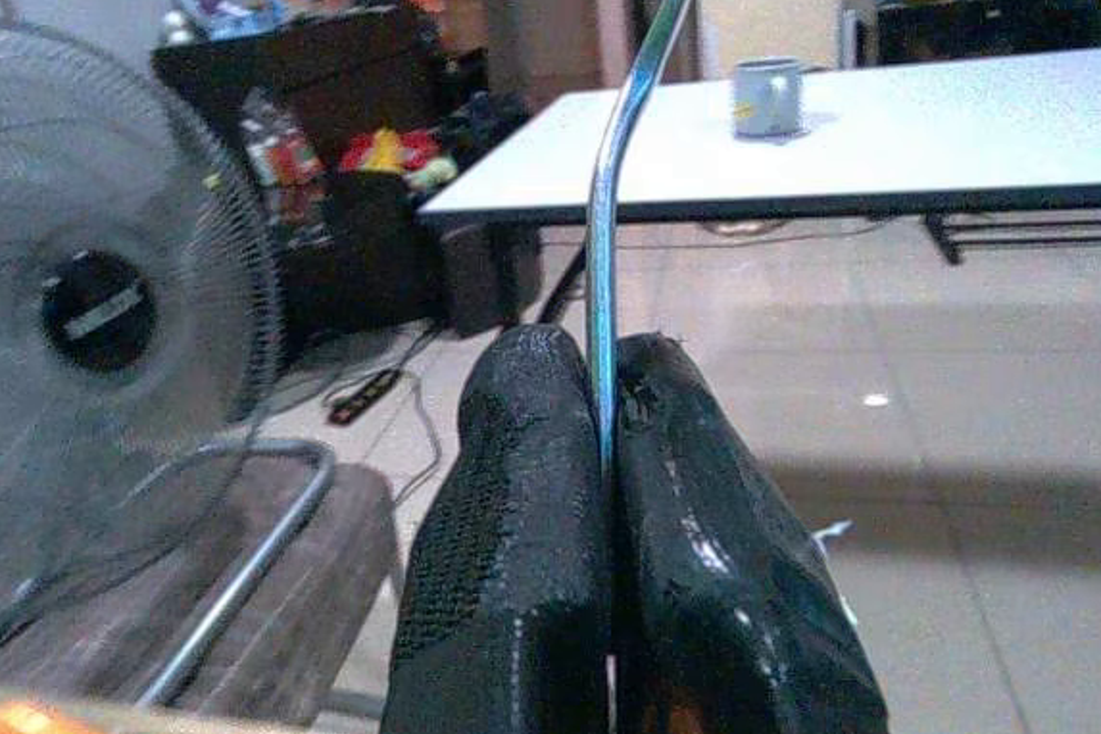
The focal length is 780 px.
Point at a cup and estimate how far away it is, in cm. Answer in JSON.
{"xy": [763, 85], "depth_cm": 83.8}
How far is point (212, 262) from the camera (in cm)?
69.8
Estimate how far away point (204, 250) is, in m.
0.690
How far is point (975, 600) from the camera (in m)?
1.011
